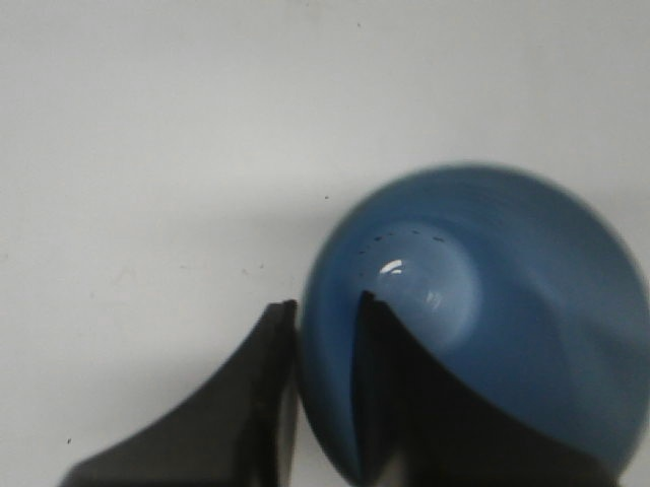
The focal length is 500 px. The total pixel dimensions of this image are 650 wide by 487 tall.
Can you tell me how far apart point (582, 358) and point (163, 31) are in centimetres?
19.1

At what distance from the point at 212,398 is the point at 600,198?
0.168 metres

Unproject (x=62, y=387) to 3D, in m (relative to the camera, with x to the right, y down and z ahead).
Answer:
(-0.096, 0.060, 0.183)

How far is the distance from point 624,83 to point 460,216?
0.082m

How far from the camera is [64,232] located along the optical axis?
0.605 feet

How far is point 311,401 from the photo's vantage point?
6.78 inches

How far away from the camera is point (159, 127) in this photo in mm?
187

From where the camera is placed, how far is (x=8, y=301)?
0.601 ft

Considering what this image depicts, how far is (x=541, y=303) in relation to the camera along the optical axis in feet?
0.579

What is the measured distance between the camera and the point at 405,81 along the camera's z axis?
7.44 inches

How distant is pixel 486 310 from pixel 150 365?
124 mm

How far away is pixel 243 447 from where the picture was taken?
0.205ft

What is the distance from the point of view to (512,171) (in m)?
0.188

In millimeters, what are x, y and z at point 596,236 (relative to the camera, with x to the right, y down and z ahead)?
(98, 6, 182)

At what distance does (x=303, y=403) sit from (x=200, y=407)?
10.7 cm

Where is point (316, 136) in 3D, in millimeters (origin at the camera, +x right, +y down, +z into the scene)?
(-4, -32, 188)

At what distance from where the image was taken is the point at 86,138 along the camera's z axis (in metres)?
0.186

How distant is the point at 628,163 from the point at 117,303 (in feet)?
0.647
